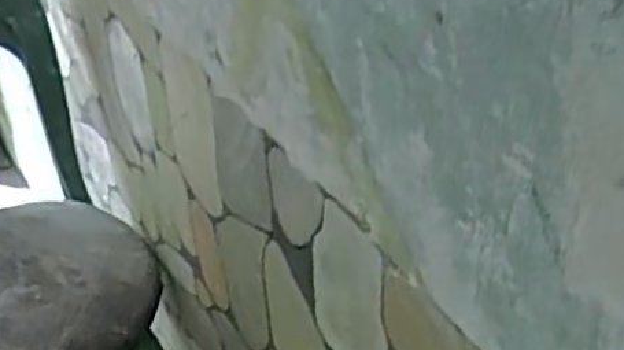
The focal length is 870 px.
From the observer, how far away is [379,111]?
56.5 centimetres

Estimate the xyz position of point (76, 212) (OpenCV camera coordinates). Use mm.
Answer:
(-342, 54, 1246)

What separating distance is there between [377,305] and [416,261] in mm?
97

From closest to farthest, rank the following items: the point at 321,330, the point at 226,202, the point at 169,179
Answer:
the point at 321,330 → the point at 226,202 → the point at 169,179

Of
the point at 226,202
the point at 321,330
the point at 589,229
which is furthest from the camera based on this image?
the point at 226,202

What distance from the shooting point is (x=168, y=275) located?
119.8 centimetres

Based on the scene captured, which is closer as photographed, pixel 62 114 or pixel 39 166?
pixel 62 114

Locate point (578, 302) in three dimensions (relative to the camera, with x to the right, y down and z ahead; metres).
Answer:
(0.136, 0.065, 0.445)

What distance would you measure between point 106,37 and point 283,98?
44.6 cm

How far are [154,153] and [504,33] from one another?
2.250 feet

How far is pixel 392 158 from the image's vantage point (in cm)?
56.6

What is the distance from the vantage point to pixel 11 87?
1.883 metres

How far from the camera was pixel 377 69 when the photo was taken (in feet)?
1.768

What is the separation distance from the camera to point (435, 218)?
0.547 m

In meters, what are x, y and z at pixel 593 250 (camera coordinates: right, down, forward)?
(0.135, 0.036, 0.421)

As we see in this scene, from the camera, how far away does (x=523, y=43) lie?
42.2 cm

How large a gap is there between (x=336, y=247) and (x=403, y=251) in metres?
0.107

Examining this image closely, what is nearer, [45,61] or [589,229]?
[589,229]

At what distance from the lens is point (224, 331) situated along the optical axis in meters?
1.085

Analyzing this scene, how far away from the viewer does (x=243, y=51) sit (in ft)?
2.359

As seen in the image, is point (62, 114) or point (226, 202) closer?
point (226, 202)

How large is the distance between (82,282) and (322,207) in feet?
1.769

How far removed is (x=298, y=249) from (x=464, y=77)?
34.7cm
